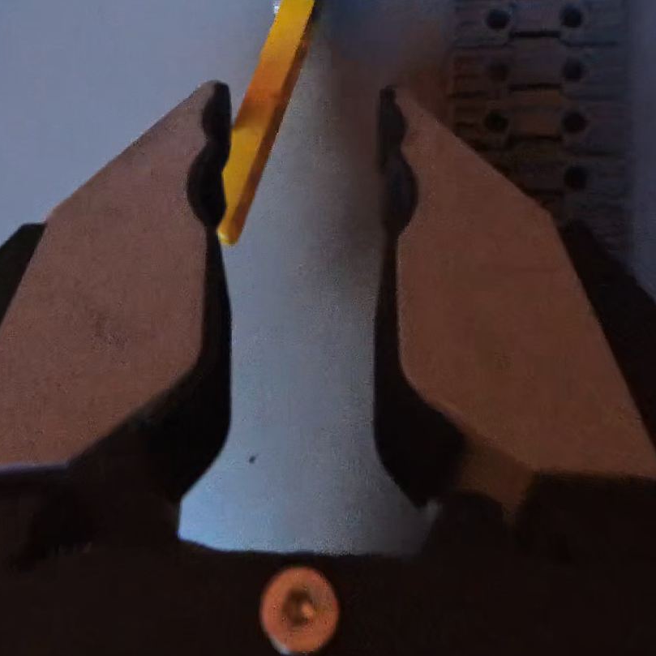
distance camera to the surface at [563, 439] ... 7.2 centimeters
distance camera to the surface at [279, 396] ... 16.5 centimeters
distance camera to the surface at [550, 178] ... 14.2 centimeters
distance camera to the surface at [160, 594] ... 5.7 centimeters
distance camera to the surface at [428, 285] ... 8.5 centimeters
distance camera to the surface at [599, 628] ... 5.7 centimeters
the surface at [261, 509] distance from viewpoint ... 16.9 centimeters
